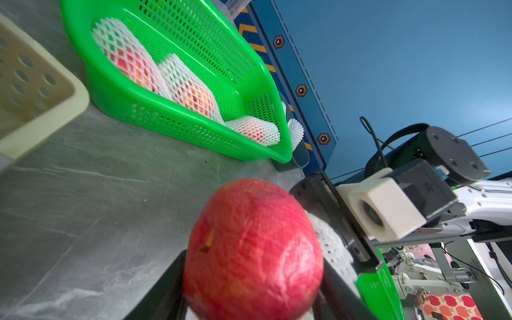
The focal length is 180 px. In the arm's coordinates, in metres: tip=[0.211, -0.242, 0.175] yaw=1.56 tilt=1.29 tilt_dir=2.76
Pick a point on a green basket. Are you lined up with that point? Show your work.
Green basket: at (185, 28)
Where the gripper would land, going straight down: (125, 278)
Error right in the picture: about -0.055 m (measured parallel to the ground, though from here the point appears right of the landing spot)
Error up in the picture: about 0.372 m
Picture right, in the arm's axes = (cos(yaw), sin(yaw)) = (cos(1.56), sin(1.56)) = (0.011, 1.000)
Picture up, in the arm's axes = (-sin(yaw), cos(yaw)) = (-1.000, 0.011)
Move = error right * picture right + error up * picture up = -0.055 * (0.011, 1.000) + 0.372 * (-1.000, 0.011) = (-0.373, -0.051) m
New position = tip + move = (0.211, -0.242) + (-0.373, -0.051) = (-0.162, -0.293) m
Distance to move = sqrt((-0.373)^2 + (-0.051)^2) = 0.376 m
Lined up (within 0.02 m)? 0.376 >= 0.02, so no
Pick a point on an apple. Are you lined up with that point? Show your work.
Apple: at (253, 274)
Where the gripper would land, going straight down: (125, 278)
Error right in the picture: about -0.029 m (measured parallel to the ground, though from here the point appears right of the landing spot)
Error up in the picture: about -0.010 m (measured parallel to the ground, though from here the point appears above the landing spot)
Picture right, in the arm's axes = (cos(yaw), sin(yaw)) = (cos(1.56), sin(1.56)) = (0.011, 1.000)
Picture up, in the arm's axes = (-sin(yaw), cos(yaw)) = (-1.000, 0.011)
Move = error right * picture right + error up * picture up = -0.029 * (0.011, 1.000) + (-0.010) * (-1.000, 0.011) = (0.010, -0.029) m
New position = tip + move = (0.211, -0.242) + (0.010, -0.029) = (0.221, -0.271) m
Distance to move = sqrt(0.010^2 + (-0.029)^2) = 0.031 m
Lined up (within 0.02 m)? 0.031 >= 0.02, so no
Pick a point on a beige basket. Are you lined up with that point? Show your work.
Beige basket: at (43, 95)
Where the gripper would land, going straight down: (125, 278)
Error right in the picture: about -0.120 m
Error up in the picture: about 0.103 m
Picture right, in the arm's axes = (cos(yaw), sin(yaw)) = (cos(1.56), sin(1.56)) = (0.011, 1.000)
Picture up, in the arm's axes = (-sin(yaw), cos(yaw)) = (-1.000, 0.011)
Move = error right * picture right + error up * picture up = -0.120 * (0.011, 1.000) + 0.103 * (-1.000, 0.011) = (-0.104, -0.119) m
New position = tip + move = (0.211, -0.242) + (-0.104, -0.119) = (0.107, -0.361) m
Distance to move = sqrt((-0.104)^2 + (-0.119)^2) = 0.158 m
Lined up (within 0.02 m)? 0.158 >= 0.02, so no
